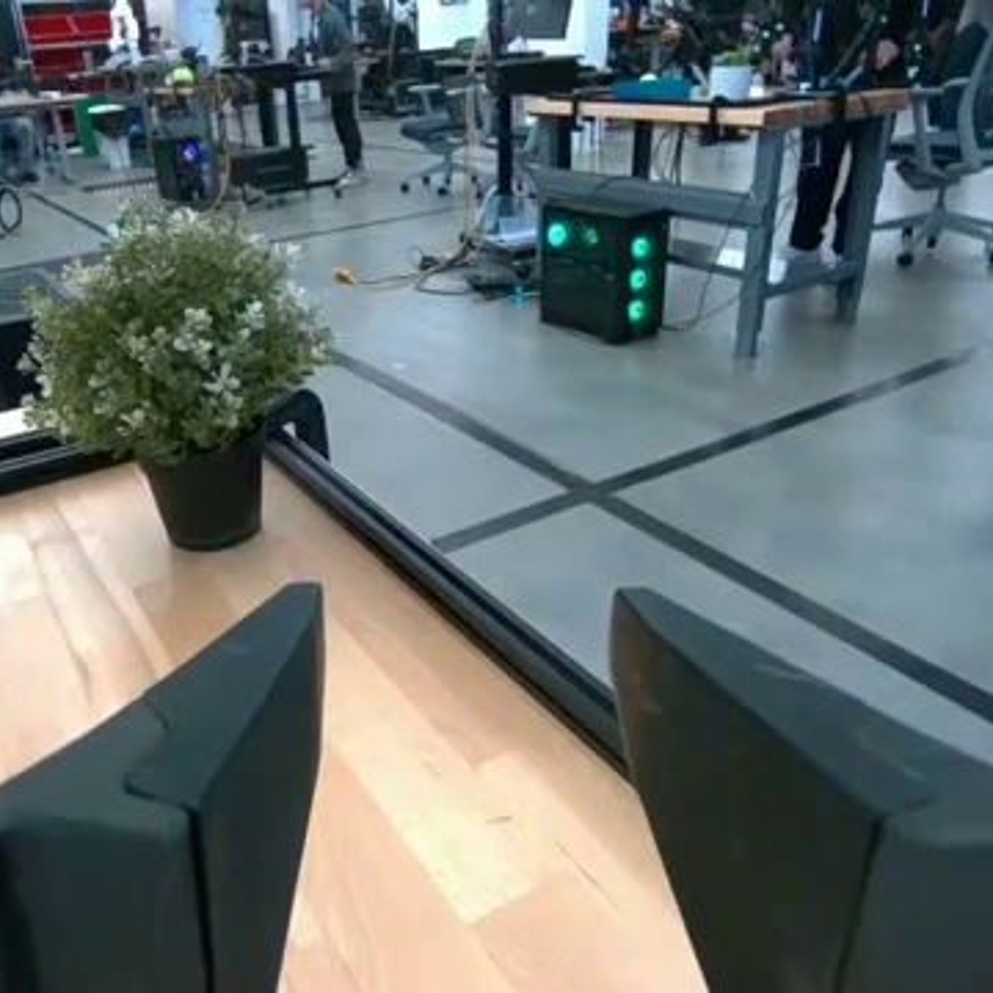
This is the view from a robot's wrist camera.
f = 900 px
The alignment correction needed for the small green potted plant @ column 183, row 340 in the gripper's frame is 12cm left and 4cm down.
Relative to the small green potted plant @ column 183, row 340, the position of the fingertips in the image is lower.
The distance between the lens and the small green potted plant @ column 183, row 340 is 50cm.
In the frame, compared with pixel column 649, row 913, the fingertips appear higher.
